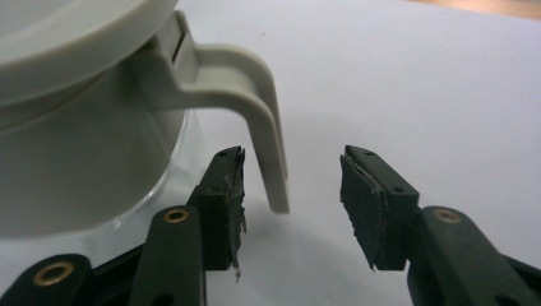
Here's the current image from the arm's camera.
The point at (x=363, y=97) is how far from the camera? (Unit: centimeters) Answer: approx. 20.4 cm
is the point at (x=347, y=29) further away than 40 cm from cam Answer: no
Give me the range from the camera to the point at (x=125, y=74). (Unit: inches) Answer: approx. 2.5 in
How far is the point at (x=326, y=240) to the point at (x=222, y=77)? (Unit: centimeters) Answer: approx. 9.6 cm
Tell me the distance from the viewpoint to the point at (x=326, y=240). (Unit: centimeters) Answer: approx. 13.8 cm
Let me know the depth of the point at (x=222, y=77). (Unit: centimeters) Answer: approx. 8.4 cm
